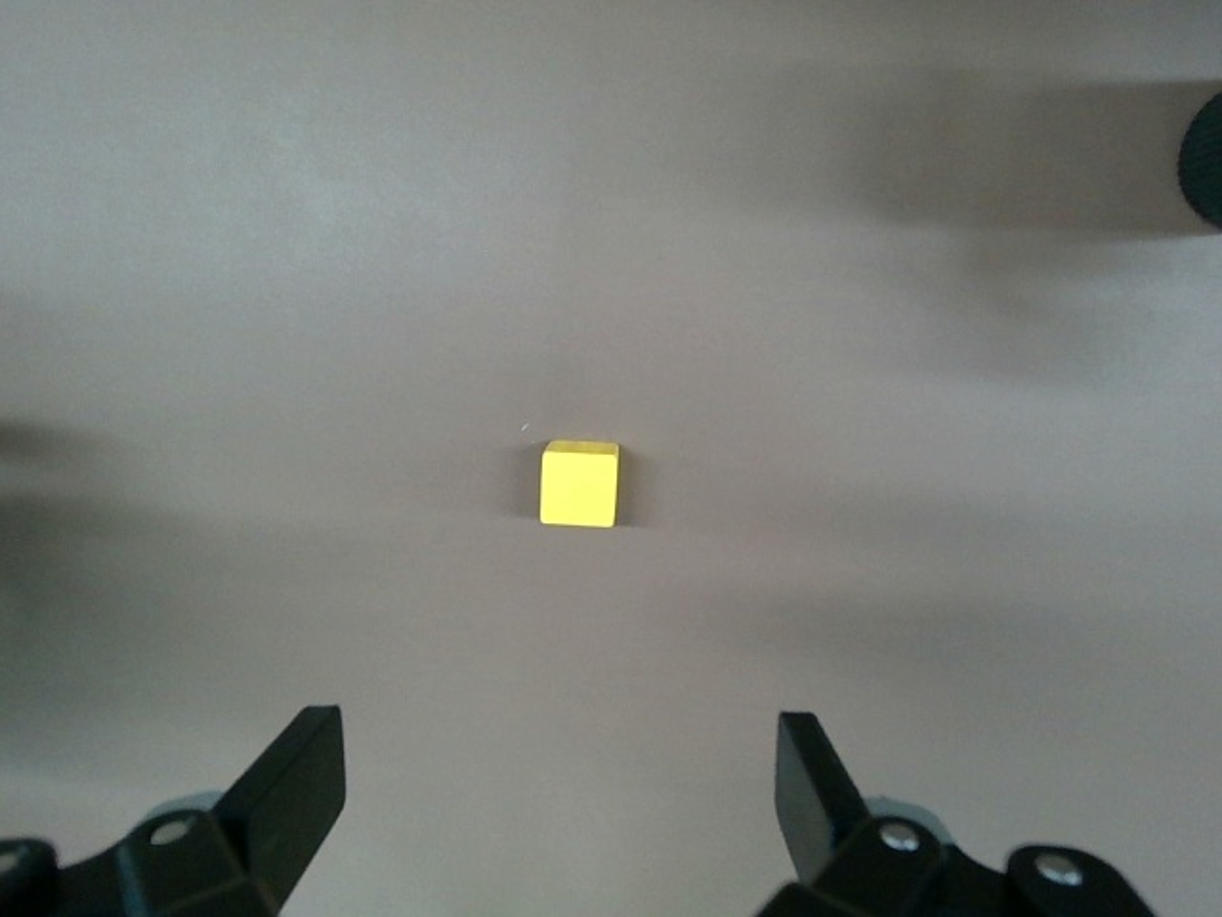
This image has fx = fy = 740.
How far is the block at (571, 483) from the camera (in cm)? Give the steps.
Physical span ~ 5.3 cm
Edges: (538, 482), (619, 485)
Span in the image = sqrt((619 - 538)**2 + (485 - 482)**2) = 81 px
Depth = focal length * physical span / span in the image = 740 * 5.3 / 81 = 48.4 cm
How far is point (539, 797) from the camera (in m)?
0.59
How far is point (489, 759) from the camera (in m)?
0.59
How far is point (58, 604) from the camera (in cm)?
57.3
